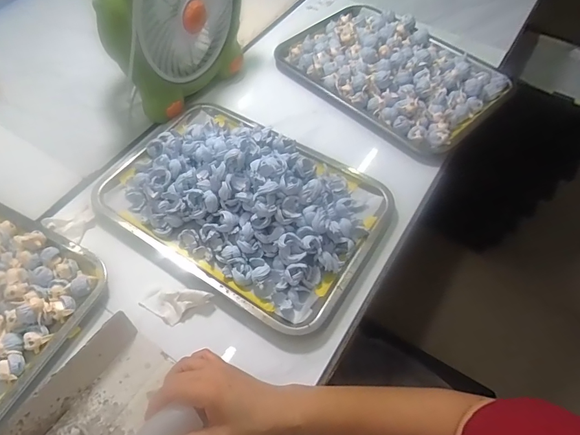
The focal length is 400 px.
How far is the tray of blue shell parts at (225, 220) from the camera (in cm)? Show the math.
Edge pixels: (141, 144), (355, 279)
Physical size: about 33.0 cm
Size in pixels = sqrt((355 - 141)^2 + (279 - 144)^2) = 253 px
Distance from the camera = focal length * physical size / size in pixels = 400 * 33.0 / 253 = 52.2 cm
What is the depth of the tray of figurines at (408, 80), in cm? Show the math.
Edge pixels: (312, 25), (475, 127)
Physical size: about 33.2 cm
Size in pixels = sqrt((475 - 312)^2 + (127 - 25)^2) = 192 px
Distance from the camera = focal length * physical size / size in pixels = 400 * 33.2 / 192 = 69.2 cm
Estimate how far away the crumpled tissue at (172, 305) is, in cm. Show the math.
Edge pixels: (139, 303), (213, 295)
Physical size: about 8.6 cm
Size in pixels = sqrt((213 - 139)^2 + (303 - 295)^2) = 74 px
Distance from the camera = focal length * physical size / size in pixels = 400 * 8.6 / 74 = 46.5 cm
